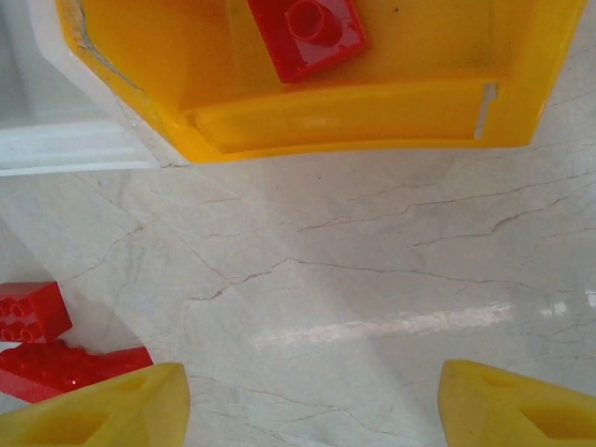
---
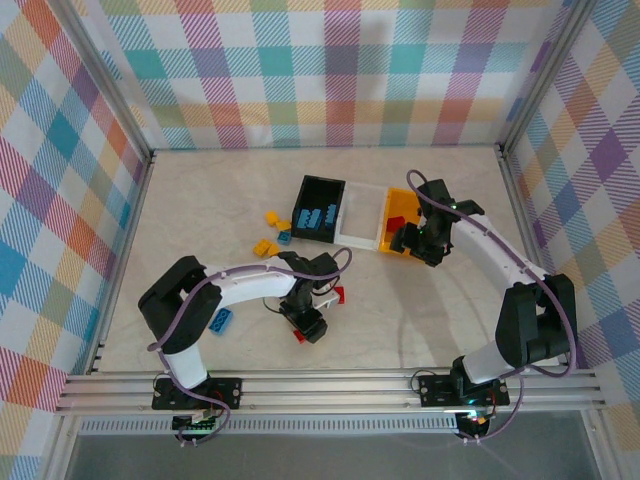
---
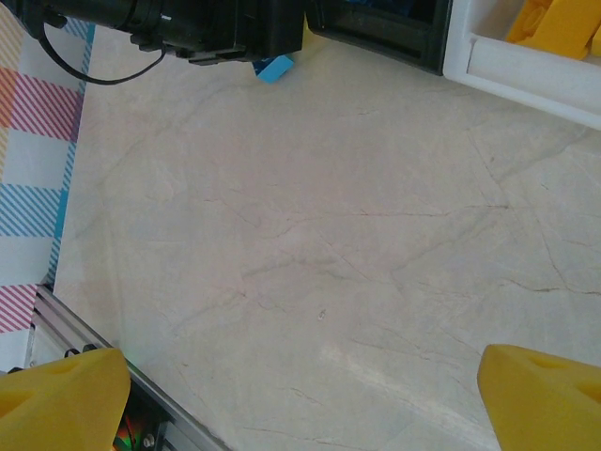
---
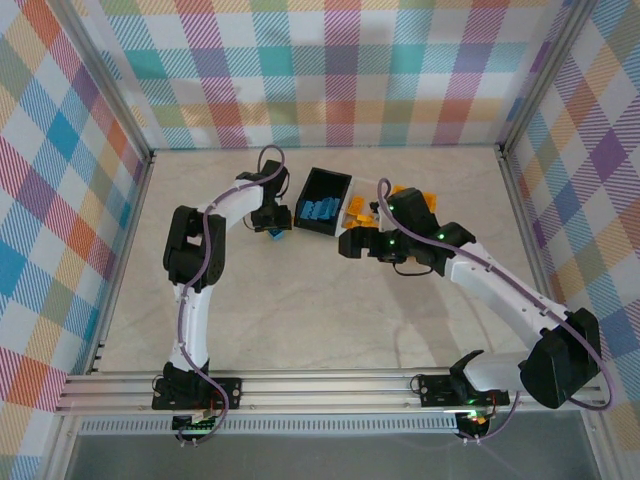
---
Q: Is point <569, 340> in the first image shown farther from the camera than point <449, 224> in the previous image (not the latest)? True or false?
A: False
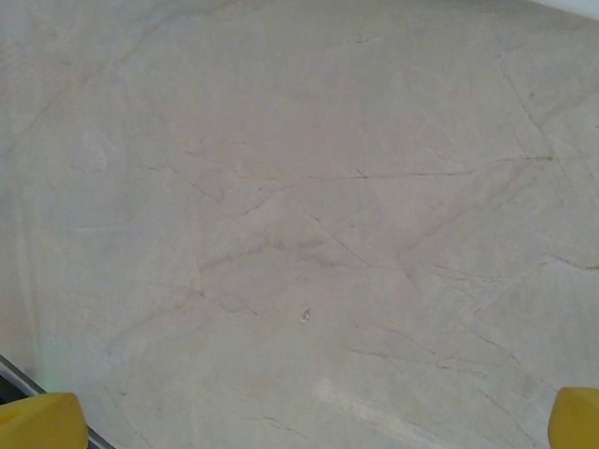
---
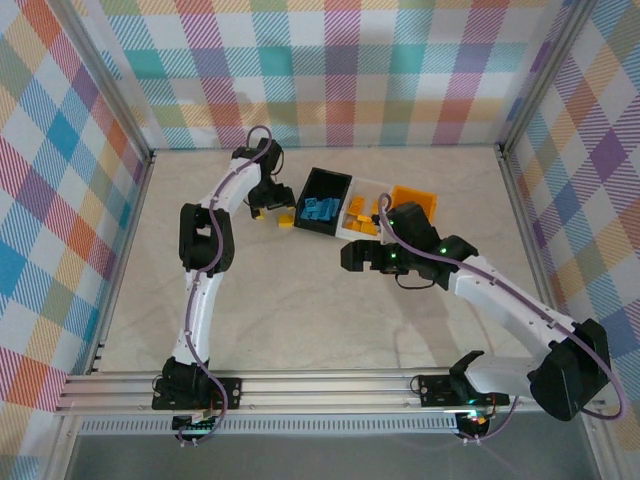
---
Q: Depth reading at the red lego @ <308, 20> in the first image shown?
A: About 143 millimeters
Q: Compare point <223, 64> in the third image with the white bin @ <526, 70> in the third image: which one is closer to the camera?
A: The white bin @ <526, 70> in the third image
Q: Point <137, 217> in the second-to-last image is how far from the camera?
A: About 389 millimeters
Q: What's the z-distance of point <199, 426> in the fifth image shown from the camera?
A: About 337 millimeters
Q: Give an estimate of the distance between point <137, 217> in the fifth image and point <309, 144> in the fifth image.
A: About 170 millimeters
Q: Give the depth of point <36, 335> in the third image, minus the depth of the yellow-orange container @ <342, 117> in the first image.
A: 523 millimeters
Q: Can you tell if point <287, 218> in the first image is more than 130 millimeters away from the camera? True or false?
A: True
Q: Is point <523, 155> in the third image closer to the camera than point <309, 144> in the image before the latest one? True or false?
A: True
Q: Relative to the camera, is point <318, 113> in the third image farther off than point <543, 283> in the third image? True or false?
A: True
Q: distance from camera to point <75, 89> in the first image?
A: About 206 millimeters
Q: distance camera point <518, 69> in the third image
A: About 190 millimeters
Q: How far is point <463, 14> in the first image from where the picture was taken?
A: About 145 millimeters
